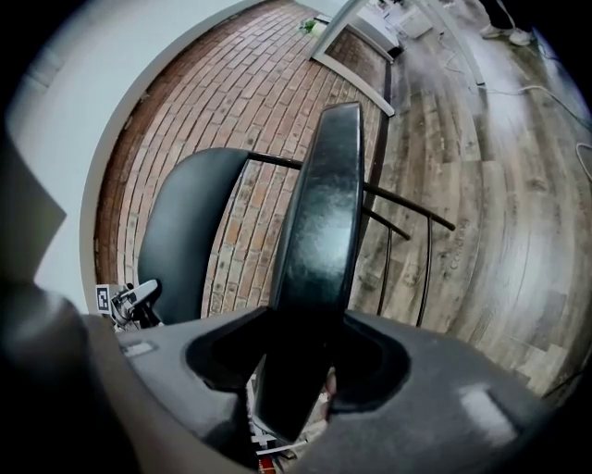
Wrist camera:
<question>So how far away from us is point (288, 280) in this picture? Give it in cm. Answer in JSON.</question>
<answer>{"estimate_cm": 9}</answer>
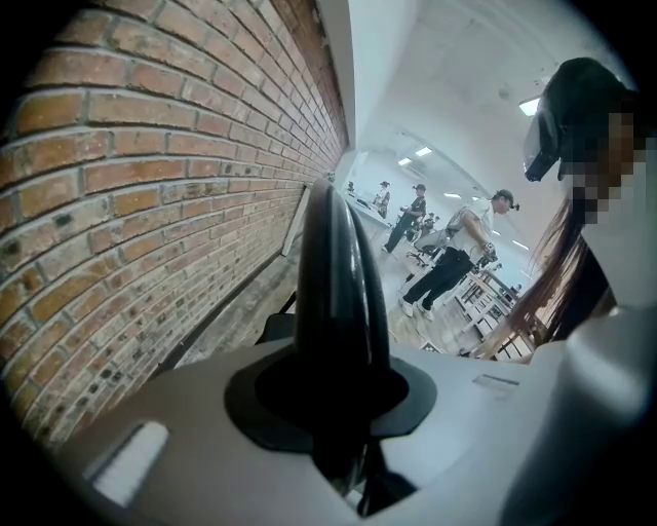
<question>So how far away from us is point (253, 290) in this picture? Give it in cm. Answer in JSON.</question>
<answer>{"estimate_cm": 105}</answer>
